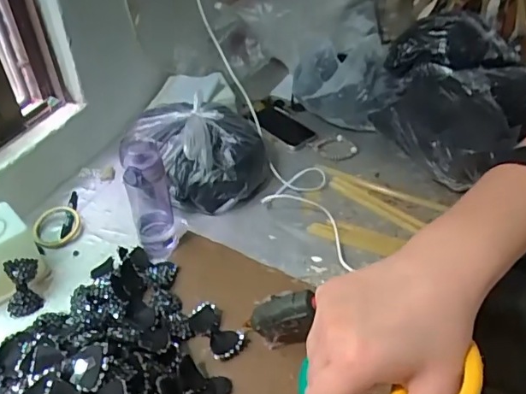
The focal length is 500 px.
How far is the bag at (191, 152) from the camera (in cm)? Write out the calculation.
Edges: (162, 104), (236, 204)
Real size ≈ 25.4 cm
Size in the image = √((236 - 162)² + (204 - 104)²) = 124 px
Depth = focal length · real size / size in the image = 500 · 25.4 / 124 = 102.4 cm
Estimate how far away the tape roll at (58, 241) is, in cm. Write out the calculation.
Edges: (32, 227), (83, 227)
Real size ≈ 9.7 cm
Size in the image = 83 - 32 = 51 px
Depth = focal length · real size / size in the image = 500 · 9.7 / 51 = 95.1 cm
